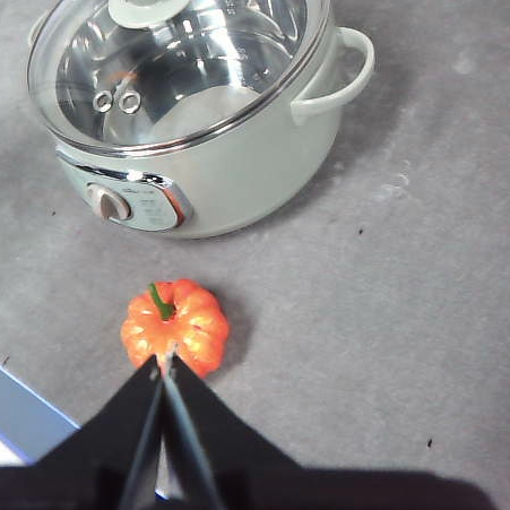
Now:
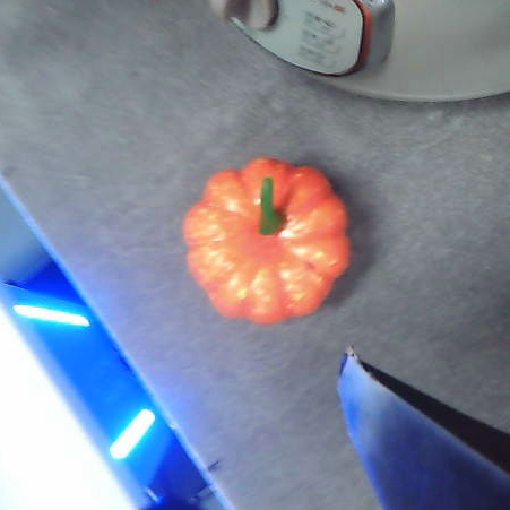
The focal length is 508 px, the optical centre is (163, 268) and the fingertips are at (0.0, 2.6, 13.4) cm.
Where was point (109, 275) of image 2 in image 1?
[88, 401]
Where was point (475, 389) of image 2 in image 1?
[347, 381]
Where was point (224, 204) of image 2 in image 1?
[137, 312]
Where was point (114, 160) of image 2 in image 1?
[75, 327]
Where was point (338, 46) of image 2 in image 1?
[164, 211]
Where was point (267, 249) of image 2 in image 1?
[169, 327]
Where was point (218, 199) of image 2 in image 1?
[133, 311]
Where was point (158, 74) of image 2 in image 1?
[90, 270]
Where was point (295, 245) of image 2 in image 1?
[184, 319]
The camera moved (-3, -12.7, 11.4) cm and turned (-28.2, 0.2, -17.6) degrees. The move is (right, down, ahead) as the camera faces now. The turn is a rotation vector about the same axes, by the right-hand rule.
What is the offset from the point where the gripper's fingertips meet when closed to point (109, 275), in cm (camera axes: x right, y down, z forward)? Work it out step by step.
In image 1: (88, 401)
Lens distortion: small
Without the rotation = (88, 401) rotated by (28.2, -0.2, 17.6) degrees = (88, 120)
Shift in y = 120 − 275 = -155 px
Pixels from centre = 120 − 268 = -148 px
Depth = (focal length × move down − pixels from centre × move ahead) / shift = (508 × (-12.7) − (-148) × 11.4) / (-155) = (-6451.6 − (-1687.2)) / (-155) = -4764.4 / (-155) = 30.7 cm
Right of the camera = (x − centre x) × depth / focal length = (109 − 163) × 30.7 / 508 = -3.3 cm
Down from the camera = (y − centre y) × depth / focal length = (275 − 268) × 30.7 / 508 = 0.4 cm
Offset = (right, down, depth) − fingertips = (-3.3, 0.4, 30.7) − (0.0, 2.6, 13.4) = (-3.3, -2.2, 17.3) cm
Between the fingers? no
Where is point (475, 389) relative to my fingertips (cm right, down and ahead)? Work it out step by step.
In image 1: (347, 381)
Lens distortion: small
Without the rotation = (347, 381) rotated by (28.2, -0.2, 17.6) degrees = (339, 180)
Shift in y = 180 − 389 = -209 px
Pixels from centre = 180 − 268 = -88 px
Depth = (focal length × move down − pixels from centre × move ahead) / shift = (508 × (-12.7) − (-88) × 11.4) / (-209) = (-6451.6 − (-1003.2)) / (-209) = -5448.4 / (-209) = 26.1 cm
Right of the camera = (x − centre x) × depth / focal length = (475 − 163) × 26.1 / 508 = 16.0 cm
Down from the camera = (y − centre y) × depth / focal length = (389 − 268) × 26.1 / 508 = 6.2 cm
Offset = (right, down, depth) − fingertips = (16.0, 6.2, 26.1) − (0.0, 2.6, 13.4) = (16.0, 3.6, 12.7) cm
Between the fingers? no
